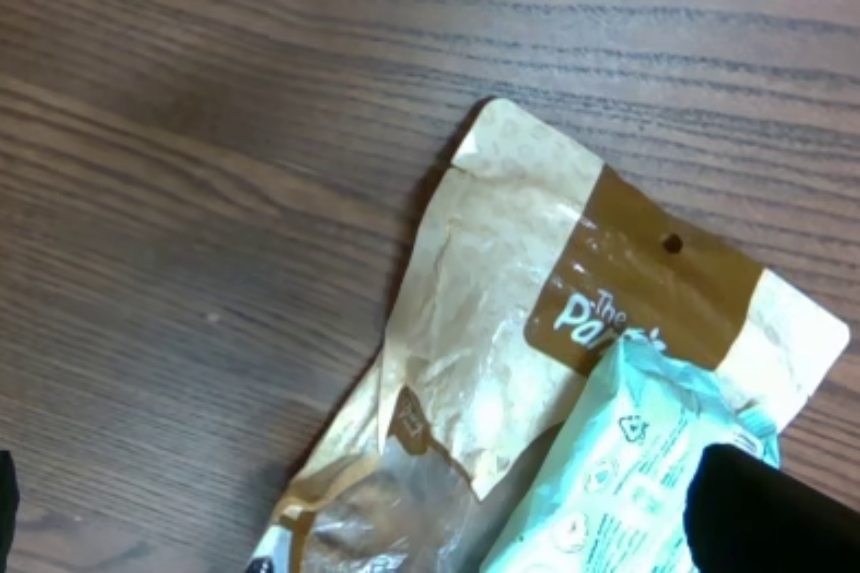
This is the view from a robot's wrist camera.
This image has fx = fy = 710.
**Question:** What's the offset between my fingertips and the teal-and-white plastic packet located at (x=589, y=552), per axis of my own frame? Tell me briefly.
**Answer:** The move is 7.6 centimetres right, 11.1 centimetres down and 7.8 centimetres forward.

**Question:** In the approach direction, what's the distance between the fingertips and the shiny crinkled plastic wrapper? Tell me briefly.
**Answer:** Roughly 12.1 centimetres ahead of the tips.

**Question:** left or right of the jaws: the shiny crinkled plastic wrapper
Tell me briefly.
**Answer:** Right, that's it.

